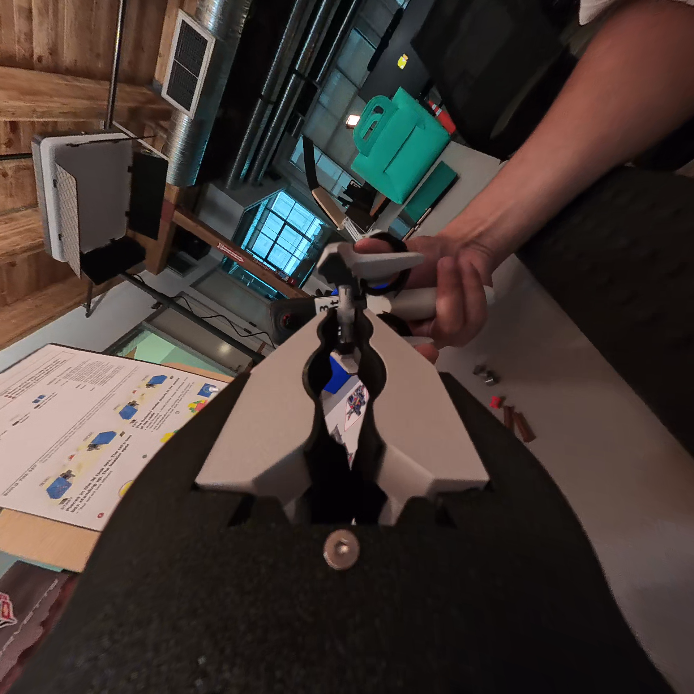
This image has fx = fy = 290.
[request] what's the real distance the spot at pixel (174,13) to the spot at pixel (251,20)
Use metres. A rough figure will do. Return JSON.
[reply] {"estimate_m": 1.2}
[request] depth of the spot at pixel (251,20)
Use metres. A rough figure will do. Return JSON.
[reply] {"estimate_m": 3.7}
[request] Estimate how far from the lens the spot at pixel (310,26) is. Use metres. A rough figure will do. Return JSON.
[reply] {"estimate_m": 4.3}
[request] Need depth of the spot at pixel (174,13) from the camera. Use metres. A rough figure will do. Return JSON.
[reply] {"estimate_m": 3.0}
[request] What depth would a depth sensor at the camera report for the spot at pixel (261,121)? Use metres. A rough figure will do. Return JSON.
[reply] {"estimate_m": 4.8}
[request] how far away is the spot at pixel (5,207) from the camera in this shot
Use metres. A rough figure will do. Return JSON.
[reply] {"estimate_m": 2.7}
[request] Determine whether the spot at pixel (271,679) or the spot at pixel (339,251) is closer to the camera. Return JSON.
[reply] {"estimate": "spot at pixel (271,679)"}
